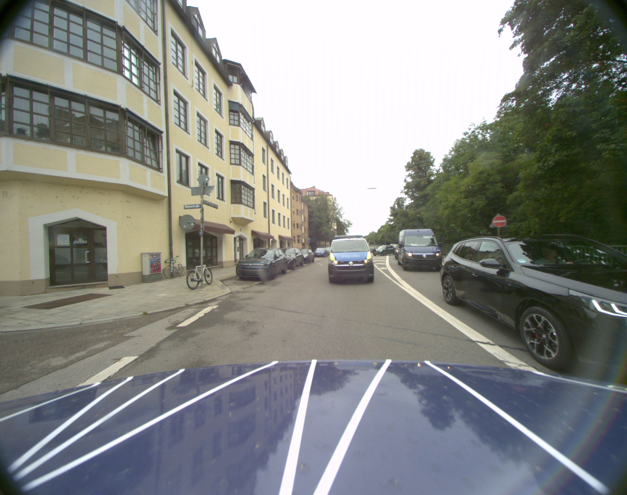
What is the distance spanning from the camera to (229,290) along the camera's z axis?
9.30 m

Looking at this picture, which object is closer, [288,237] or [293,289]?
[293,289]

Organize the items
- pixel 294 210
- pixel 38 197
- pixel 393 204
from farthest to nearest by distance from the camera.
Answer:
pixel 393 204 → pixel 294 210 → pixel 38 197

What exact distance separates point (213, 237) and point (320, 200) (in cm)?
5302

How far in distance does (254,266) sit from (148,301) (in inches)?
171

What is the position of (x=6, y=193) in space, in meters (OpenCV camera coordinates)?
(-10.13, -1.85, 7.23)

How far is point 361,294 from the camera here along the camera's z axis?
7.51m

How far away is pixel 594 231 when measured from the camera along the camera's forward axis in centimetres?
1272

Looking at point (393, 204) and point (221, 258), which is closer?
point (221, 258)

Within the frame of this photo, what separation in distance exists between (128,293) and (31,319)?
2.74m

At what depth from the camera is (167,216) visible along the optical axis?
11.0 meters

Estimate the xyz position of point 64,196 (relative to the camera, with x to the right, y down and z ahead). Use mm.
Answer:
(-8894, -1919, 7838)

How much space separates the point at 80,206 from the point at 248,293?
6.85 m

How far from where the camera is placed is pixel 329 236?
2171 inches

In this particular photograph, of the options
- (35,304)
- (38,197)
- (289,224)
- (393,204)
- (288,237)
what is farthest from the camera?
(393,204)

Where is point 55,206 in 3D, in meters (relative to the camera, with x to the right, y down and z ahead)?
(-9.08, -1.52, 7.72)

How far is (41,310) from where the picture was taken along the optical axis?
6.23 metres

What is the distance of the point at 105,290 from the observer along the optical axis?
334 inches

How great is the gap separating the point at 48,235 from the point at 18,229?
70 cm

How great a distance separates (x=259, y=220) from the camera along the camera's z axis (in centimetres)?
2390

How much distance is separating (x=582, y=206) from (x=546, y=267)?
12601 millimetres

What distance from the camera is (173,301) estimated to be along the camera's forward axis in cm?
732

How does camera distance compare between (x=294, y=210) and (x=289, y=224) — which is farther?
(x=294, y=210)
